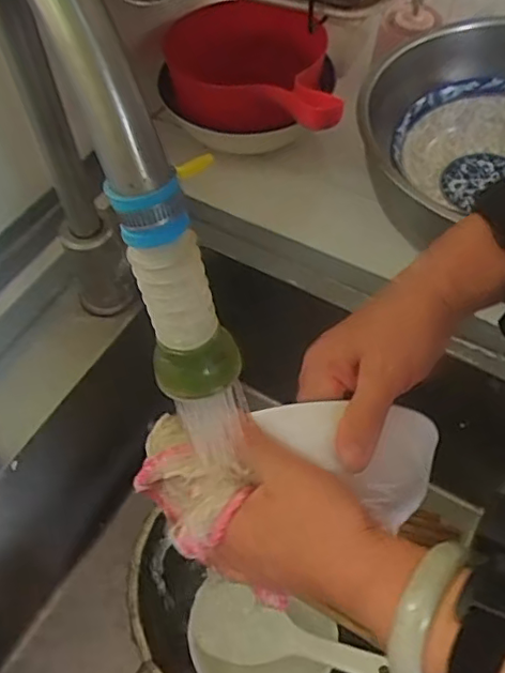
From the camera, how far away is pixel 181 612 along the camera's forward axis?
0.551 metres

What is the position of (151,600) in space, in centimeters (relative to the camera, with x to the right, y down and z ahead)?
(-8.9, 23.1, 55.3)

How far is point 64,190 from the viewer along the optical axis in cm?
45.3

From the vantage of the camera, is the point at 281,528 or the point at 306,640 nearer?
the point at 281,528

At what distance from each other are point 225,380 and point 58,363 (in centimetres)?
28.4

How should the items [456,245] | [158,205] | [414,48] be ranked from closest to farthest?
[158,205] < [456,245] < [414,48]

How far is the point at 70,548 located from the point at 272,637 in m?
0.213

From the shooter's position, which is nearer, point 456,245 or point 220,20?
point 456,245

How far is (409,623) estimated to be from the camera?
29.3 centimetres

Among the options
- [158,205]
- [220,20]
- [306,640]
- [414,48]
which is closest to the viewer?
[158,205]

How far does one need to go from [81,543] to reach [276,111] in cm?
45.7

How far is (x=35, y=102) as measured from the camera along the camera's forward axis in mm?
377

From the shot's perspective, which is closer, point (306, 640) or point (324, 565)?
point (324, 565)

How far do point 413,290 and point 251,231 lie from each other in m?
0.259

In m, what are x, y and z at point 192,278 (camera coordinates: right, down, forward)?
(-0.025, -0.024, 0.251)

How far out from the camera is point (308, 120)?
463 mm

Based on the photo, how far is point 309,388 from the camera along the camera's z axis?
36.5 cm

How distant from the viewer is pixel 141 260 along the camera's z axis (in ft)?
0.783

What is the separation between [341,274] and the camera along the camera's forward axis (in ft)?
1.832

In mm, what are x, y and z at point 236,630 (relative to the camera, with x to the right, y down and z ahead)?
(-14, 250, 542)

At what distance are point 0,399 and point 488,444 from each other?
42.3cm

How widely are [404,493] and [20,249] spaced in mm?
423

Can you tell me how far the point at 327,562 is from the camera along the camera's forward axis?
1.054ft
